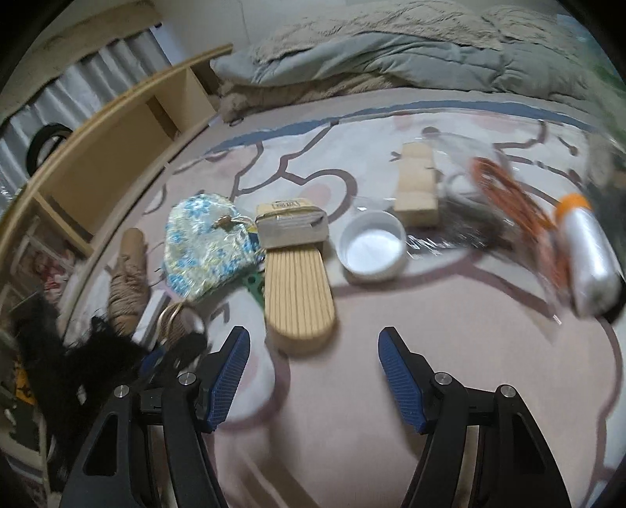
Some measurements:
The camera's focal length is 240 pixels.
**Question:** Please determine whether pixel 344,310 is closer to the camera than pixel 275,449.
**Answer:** No.

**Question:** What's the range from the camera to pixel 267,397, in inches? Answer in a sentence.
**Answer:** Looking through the camera, pixel 267,397 is about 5.6 inches away.

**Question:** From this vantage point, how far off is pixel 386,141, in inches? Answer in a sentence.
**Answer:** The estimated depth of pixel 386,141 from the camera is 10.0 inches.

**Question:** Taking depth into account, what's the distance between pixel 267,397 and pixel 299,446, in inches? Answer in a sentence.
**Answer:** Measured in 3D, the distance from pixel 267,397 to pixel 299,446 is 1.6 inches.

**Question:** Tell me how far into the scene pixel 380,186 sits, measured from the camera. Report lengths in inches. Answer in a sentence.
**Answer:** In this image, the depth of pixel 380,186 is roughly 8.7 inches.

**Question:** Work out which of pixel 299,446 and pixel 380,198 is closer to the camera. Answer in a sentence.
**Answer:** In this photo, of pixel 299,446 and pixel 380,198, the one closer to the camera is pixel 299,446.

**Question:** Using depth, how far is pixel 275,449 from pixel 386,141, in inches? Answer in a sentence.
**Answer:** The vector from pixel 275,449 to pixel 386,141 has a length of 12.6 inches.

